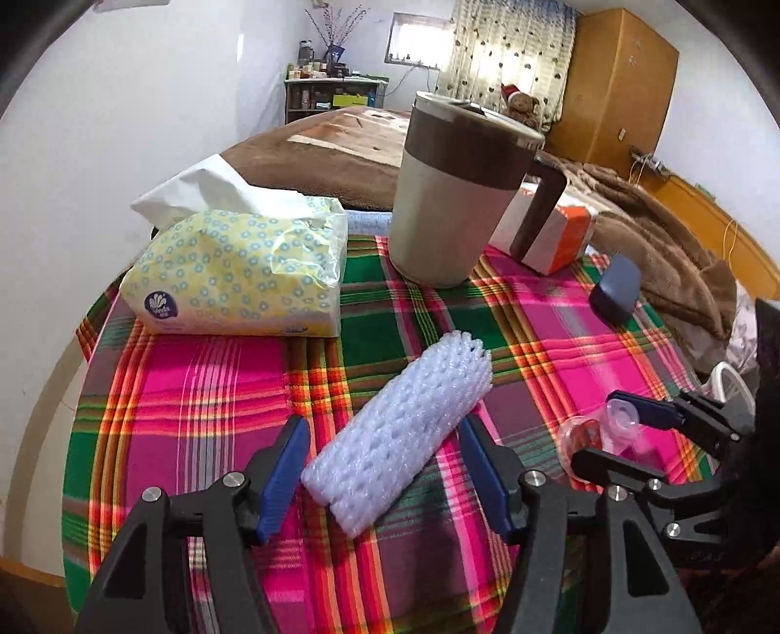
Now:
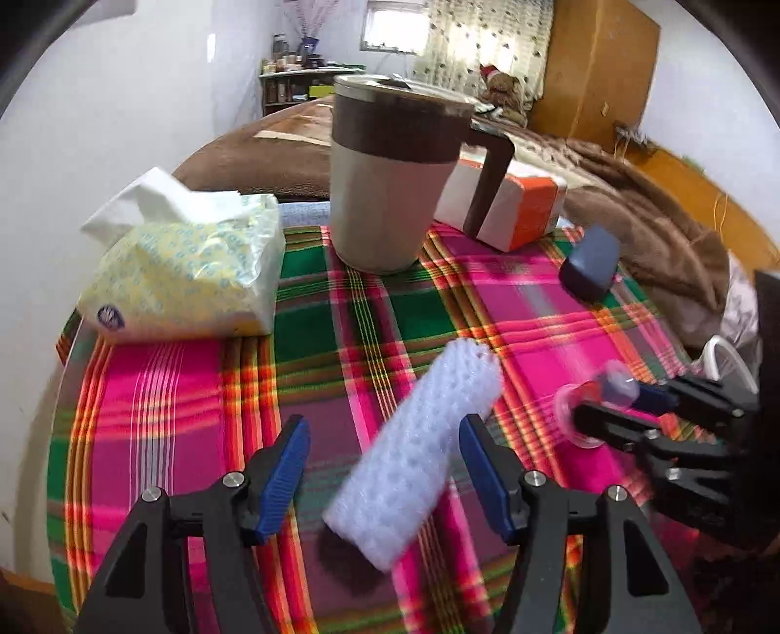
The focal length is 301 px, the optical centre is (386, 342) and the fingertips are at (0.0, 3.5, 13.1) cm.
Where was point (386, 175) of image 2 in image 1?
[454, 194]
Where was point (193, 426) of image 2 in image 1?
[256, 427]
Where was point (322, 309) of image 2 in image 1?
[387, 317]
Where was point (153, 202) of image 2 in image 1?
[218, 189]
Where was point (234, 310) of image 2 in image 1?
[310, 309]
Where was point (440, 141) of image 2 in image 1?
[507, 169]
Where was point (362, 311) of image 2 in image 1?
[426, 321]
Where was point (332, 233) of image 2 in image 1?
[390, 244]
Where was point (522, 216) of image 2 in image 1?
[562, 243]
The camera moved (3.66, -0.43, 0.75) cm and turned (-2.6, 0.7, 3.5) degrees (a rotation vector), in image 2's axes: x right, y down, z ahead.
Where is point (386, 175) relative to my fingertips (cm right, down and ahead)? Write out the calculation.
In image 1: (454, 194)
Lens distortion: too large to triangulate
Depth ~ 14.9 cm
Right of the camera ~ 0.0 cm
Down from the camera ~ -9.3 cm
Offset = (right, down, depth) - fingertips = (0.0, -9.3, 14.9) - (0.0, 3.5, 13.1) = (0.0, -12.8, 1.8) cm
Would closing now pinch that exact spot? no
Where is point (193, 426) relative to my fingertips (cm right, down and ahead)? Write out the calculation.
In image 1: (256, 427)
Lens distortion: too large to triangulate
Depth ~ 12.6 cm
Right of the camera ~ -9.9 cm
Down from the camera ~ 4.3 cm
Offset = (right, down, depth) - fingertips = (-9.9, 4.3, 12.6) - (0.0, 3.5, 13.1) = (-9.9, 0.8, -0.5) cm
Would closing now pinch that exact spot? no
